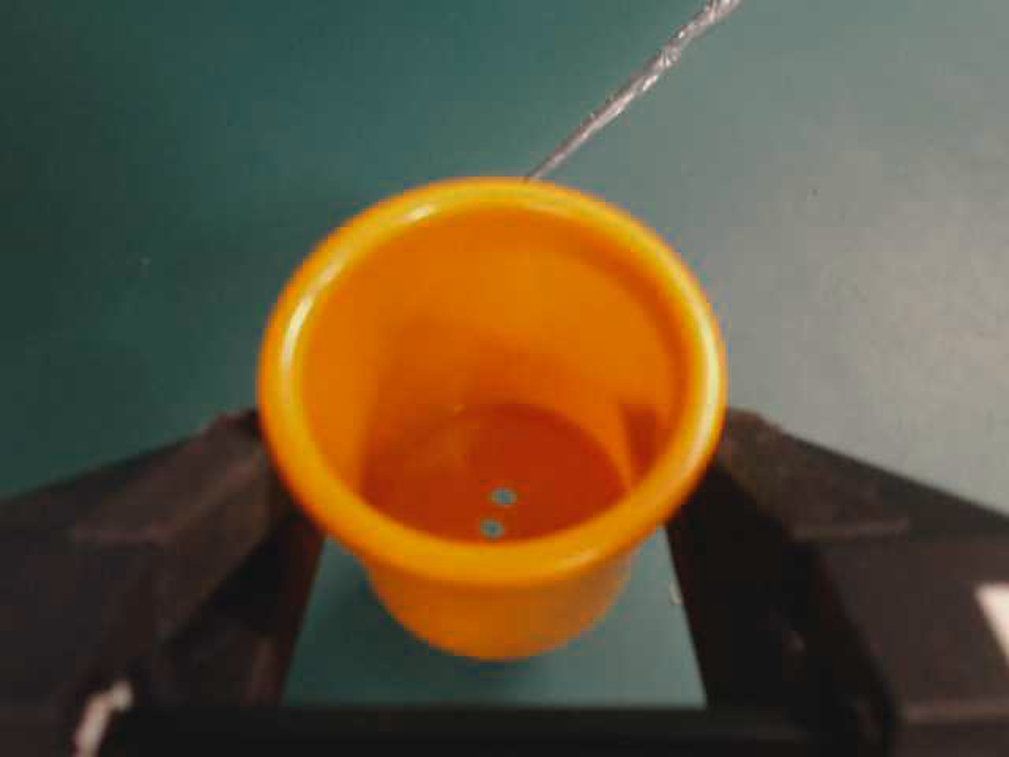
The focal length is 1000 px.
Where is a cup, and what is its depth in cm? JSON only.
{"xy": [492, 363], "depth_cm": 15.7}
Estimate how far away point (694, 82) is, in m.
0.268
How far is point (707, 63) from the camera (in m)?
0.272
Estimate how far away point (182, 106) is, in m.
0.267
